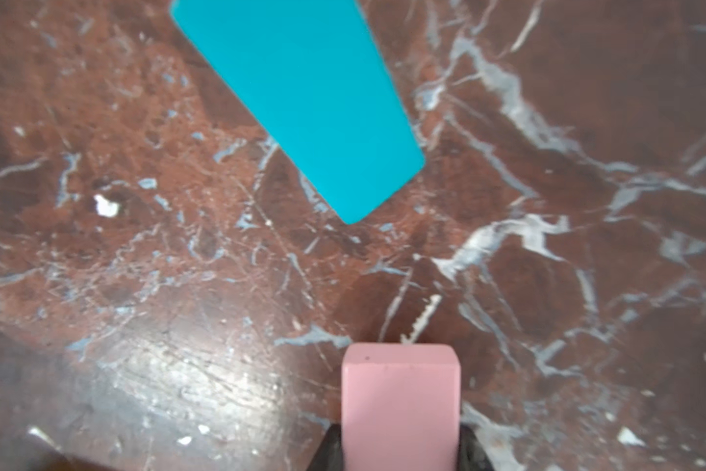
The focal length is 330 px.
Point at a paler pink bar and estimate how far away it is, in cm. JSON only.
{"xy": [399, 380], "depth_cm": 8.2}
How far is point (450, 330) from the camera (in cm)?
10.2
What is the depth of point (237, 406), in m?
0.097
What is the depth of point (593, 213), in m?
0.104
